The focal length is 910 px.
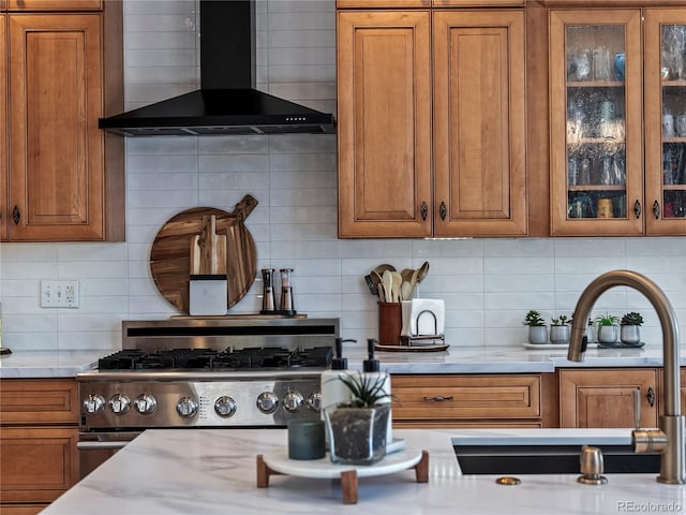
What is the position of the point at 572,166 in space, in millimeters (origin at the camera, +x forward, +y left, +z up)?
(3799, -960, 378)

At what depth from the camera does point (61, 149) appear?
3.86 meters

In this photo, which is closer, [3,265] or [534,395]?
[534,395]

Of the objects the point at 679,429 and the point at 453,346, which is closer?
the point at 679,429

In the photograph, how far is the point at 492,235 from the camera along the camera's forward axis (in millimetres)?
3787

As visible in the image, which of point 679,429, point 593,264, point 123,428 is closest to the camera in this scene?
point 679,429

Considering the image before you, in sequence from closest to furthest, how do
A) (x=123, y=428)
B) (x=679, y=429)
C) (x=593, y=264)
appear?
(x=679, y=429) < (x=123, y=428) < (x=593, y=264)

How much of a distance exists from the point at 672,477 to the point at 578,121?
7.74 ft

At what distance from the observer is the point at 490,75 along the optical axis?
12.4 feet

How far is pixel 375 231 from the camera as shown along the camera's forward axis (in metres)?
3.79

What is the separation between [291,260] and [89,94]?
114 cm

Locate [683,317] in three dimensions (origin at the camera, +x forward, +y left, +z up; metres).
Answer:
(4.15, -1.55, -0.27)

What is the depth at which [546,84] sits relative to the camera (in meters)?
3.79

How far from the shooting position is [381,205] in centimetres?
378

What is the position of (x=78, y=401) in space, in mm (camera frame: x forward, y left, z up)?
(3480, 1011, -552)

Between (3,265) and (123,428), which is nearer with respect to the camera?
(123,428)

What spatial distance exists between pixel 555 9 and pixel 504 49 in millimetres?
275

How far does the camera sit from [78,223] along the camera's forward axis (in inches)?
152

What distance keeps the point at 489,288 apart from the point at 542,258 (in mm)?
279

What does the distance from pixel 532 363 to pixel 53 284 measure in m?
2.21

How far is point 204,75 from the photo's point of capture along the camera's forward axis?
3973mm

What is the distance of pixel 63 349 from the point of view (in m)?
4.22

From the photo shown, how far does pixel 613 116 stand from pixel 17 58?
2526 mm
